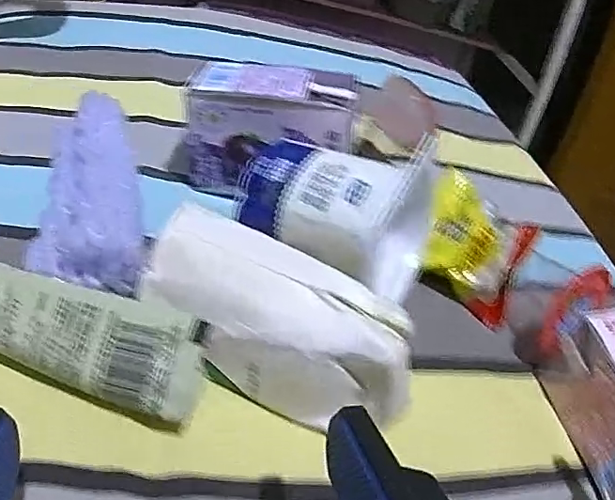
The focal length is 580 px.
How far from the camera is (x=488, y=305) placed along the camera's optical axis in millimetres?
244

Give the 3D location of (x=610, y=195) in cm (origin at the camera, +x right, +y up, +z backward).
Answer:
(72.2, 12.6, -121.9)

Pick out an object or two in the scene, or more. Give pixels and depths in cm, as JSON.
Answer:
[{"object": "pale green tissue packet", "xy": [81, 346], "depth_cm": 15.5}]

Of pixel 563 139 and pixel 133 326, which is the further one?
pixel 563 139

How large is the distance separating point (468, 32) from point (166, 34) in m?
1.02

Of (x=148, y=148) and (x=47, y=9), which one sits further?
(x=47, y=9)

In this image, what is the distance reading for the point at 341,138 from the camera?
233 mm

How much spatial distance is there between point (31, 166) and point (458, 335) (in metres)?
0.20

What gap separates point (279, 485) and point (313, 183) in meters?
0.10

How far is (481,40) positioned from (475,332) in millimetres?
1157

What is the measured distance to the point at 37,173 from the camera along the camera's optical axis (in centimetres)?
23.6

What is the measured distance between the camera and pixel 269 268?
6.82 inches

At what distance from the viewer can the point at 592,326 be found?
0.20 meters

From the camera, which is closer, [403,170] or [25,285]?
[25,285]

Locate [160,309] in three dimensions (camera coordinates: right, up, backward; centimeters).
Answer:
(-4.3, -1.8, -16.6)

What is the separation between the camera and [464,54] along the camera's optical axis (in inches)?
52.72

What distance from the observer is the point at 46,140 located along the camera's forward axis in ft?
0.85

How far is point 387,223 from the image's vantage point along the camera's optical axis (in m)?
0.18
